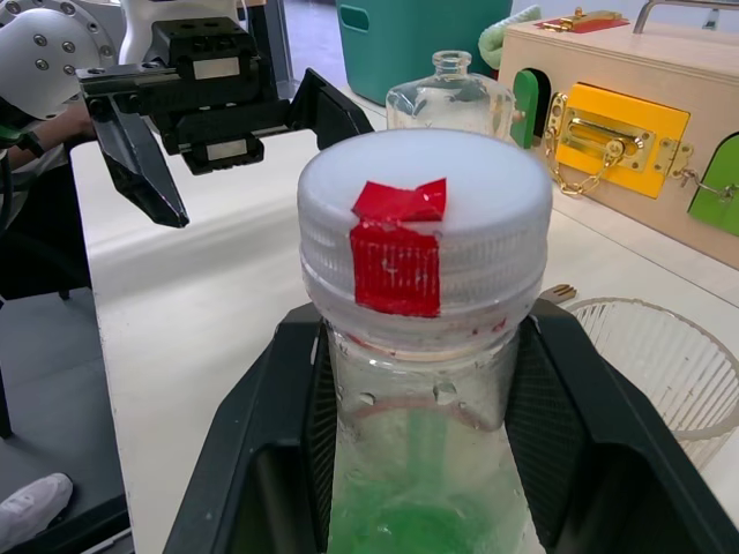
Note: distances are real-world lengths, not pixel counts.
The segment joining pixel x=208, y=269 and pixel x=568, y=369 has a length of 14 inches.
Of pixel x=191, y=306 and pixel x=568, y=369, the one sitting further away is pixel x=191, y=306.
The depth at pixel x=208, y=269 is 15 inches.
